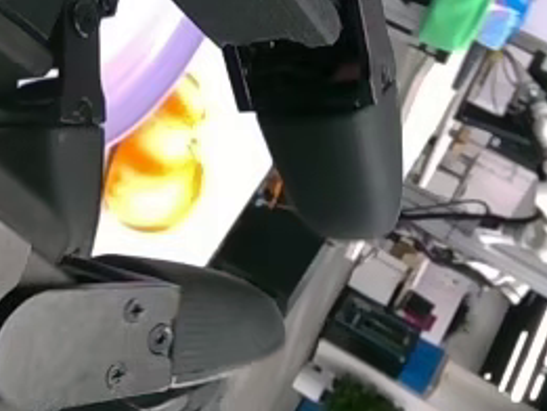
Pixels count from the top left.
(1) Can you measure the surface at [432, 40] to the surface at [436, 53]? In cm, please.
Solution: 3.9
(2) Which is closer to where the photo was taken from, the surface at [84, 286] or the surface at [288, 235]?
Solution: surface at [84, 286]
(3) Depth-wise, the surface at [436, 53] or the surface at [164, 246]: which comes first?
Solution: surface at [164, 246]
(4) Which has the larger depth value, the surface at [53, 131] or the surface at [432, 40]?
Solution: surface at [432, 40]
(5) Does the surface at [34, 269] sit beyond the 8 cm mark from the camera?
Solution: yes
